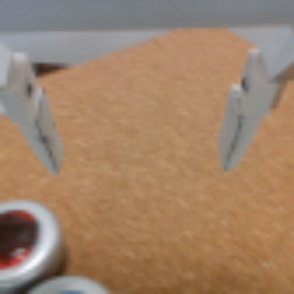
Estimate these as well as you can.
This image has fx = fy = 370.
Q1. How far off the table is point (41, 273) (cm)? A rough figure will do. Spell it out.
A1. Three centimetres

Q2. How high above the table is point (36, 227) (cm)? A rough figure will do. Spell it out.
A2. Four centimetres

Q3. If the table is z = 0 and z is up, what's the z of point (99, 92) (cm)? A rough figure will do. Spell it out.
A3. Zero centimetres

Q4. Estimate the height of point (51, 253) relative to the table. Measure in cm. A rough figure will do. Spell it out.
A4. Three centimetres

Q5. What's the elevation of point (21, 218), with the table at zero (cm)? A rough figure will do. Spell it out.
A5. Four centimetres

